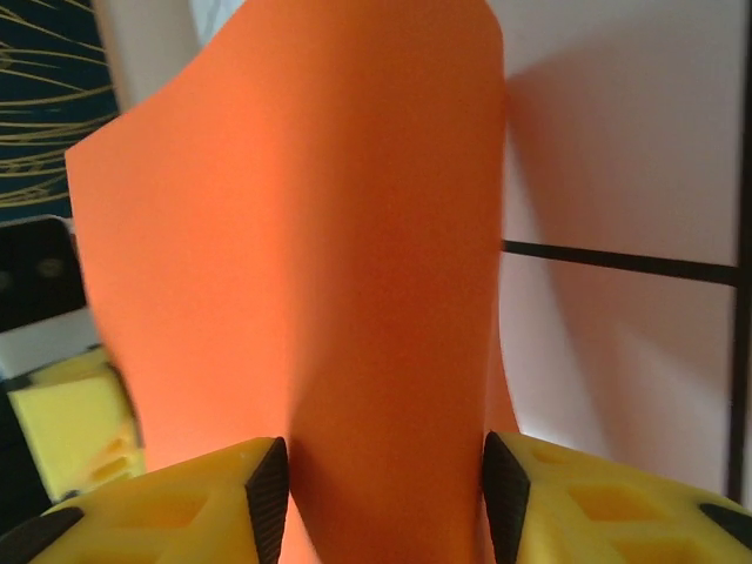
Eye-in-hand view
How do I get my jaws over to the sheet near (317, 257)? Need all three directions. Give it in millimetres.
The fingertips need to go 13 mm to the left, 39 mm up and 11 mm forward.
